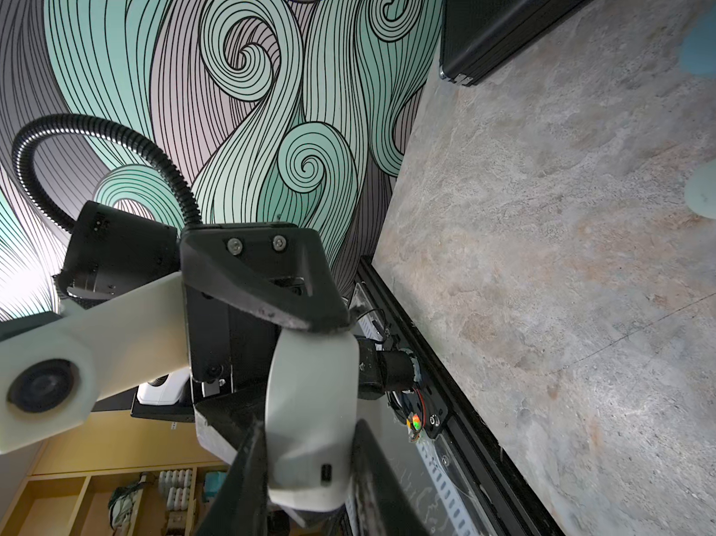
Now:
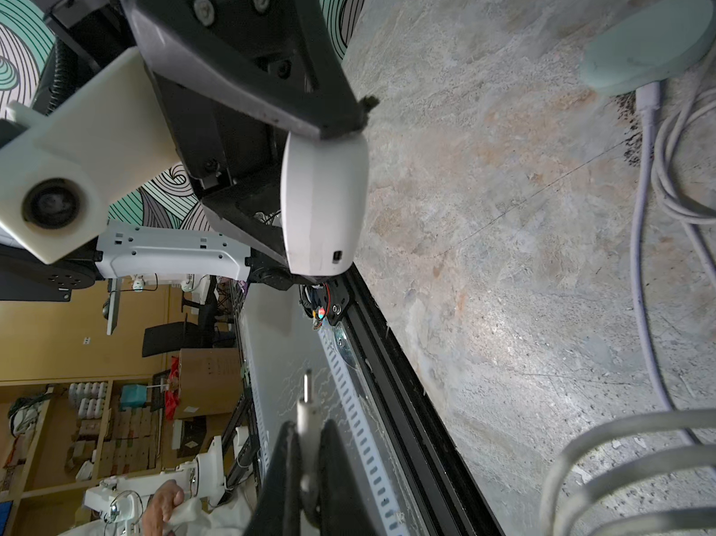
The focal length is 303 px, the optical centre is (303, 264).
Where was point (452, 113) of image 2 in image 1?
[533, 223]
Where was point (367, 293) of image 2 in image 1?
[468, 406]
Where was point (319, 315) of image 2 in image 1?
[414, 423]
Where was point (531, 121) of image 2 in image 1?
[634, 238]
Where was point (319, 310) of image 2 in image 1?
[413, 417]
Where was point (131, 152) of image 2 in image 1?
moved
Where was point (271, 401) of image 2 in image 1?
hidden
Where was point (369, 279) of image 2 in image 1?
[467, 389]
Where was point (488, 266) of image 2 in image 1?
[622, 396]
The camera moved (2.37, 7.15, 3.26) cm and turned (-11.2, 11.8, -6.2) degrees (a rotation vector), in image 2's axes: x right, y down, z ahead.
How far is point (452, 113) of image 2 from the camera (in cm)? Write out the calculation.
In image 1: (533, 223)
Lens distortion: small, but non-square pixels can throw off triangulation
Depth by eye: about 34.5 cm
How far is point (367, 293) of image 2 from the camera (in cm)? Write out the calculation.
In image 1: (468, 406)
Lens distortion: small, but non-square pixels can throw off triangulation
Depth by eye: about 44.6 cm
